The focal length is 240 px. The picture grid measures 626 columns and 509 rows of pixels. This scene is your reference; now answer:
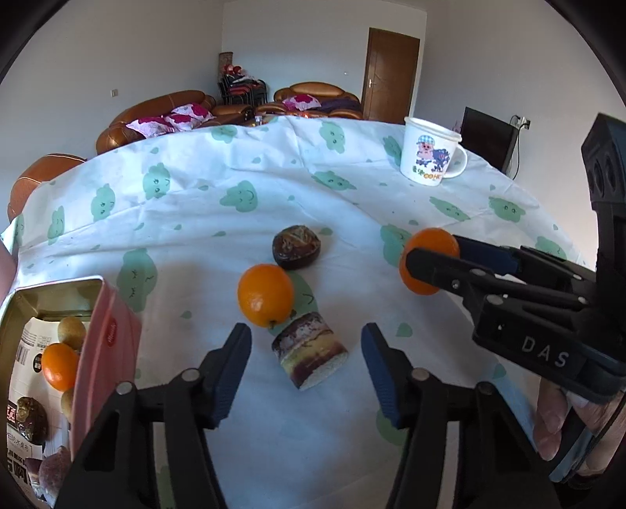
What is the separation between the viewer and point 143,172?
261mm

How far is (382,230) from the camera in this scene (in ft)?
0.691

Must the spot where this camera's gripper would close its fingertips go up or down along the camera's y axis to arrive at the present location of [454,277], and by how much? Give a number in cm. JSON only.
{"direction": "up", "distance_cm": 3.0}

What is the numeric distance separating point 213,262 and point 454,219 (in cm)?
28.6

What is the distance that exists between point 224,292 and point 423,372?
13.9 cm

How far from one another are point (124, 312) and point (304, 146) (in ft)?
1.067

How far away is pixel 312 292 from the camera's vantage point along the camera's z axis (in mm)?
172

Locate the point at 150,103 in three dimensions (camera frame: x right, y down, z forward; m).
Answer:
(-1.797, -1.895, 1.830)

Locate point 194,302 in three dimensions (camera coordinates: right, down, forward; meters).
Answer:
(-0.080, 0.024, 0.158)

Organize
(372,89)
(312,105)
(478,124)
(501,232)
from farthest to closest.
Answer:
(372,89) > (312,105) > (478,124) > (501,232)

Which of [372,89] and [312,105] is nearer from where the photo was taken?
[312,105]

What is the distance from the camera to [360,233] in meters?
0.218

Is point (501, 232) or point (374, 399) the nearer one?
point (374, 399)

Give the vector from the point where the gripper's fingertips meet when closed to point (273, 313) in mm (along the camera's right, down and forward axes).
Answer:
(-19, -9, 5)

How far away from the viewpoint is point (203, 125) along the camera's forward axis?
2.175m

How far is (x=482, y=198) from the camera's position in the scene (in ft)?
0.976

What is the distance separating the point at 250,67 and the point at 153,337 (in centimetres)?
470.5

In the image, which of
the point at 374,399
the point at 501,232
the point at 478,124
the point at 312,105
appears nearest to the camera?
the point at 374,399

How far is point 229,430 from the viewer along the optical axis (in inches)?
3.96

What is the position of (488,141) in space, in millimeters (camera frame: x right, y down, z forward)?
(1272, -883, 1123)

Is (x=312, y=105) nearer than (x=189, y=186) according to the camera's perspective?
No

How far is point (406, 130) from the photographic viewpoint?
1.001 feet

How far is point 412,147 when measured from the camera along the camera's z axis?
309 millimetres

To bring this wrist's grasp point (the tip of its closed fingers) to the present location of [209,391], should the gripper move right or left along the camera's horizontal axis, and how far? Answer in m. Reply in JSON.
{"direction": "left", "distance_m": 0.031}

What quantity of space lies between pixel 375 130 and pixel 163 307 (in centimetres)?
43.4

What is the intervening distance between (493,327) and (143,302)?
0.691ft

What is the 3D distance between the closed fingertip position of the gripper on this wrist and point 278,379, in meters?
0.033
